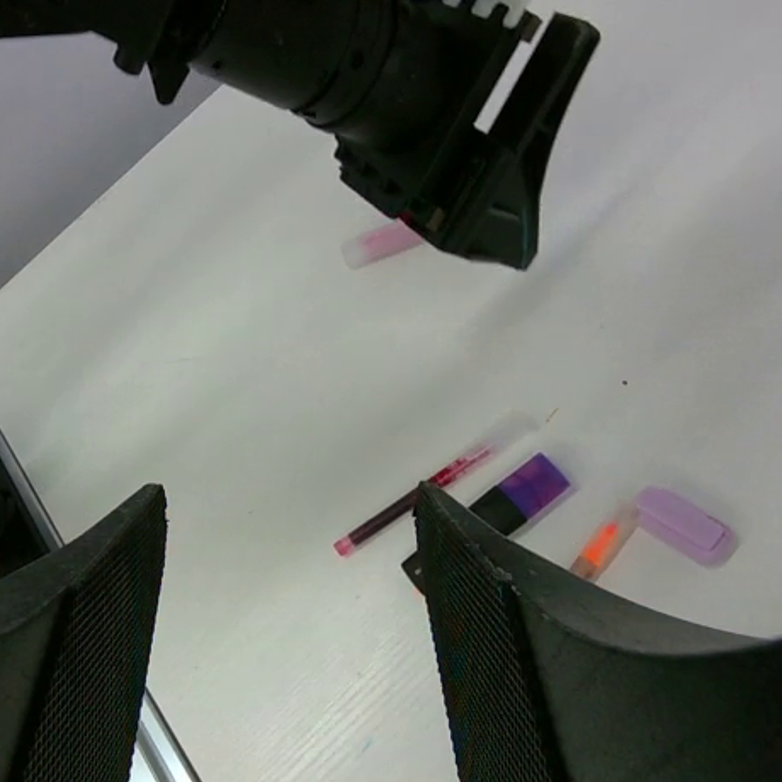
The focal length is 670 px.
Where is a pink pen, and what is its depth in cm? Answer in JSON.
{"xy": [468, 459], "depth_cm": 40.7}
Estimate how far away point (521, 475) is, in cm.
38.2
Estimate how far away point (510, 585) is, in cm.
8.9
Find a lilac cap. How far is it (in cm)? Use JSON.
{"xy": [668, 517], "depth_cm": 34.0}
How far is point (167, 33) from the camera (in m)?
0.230
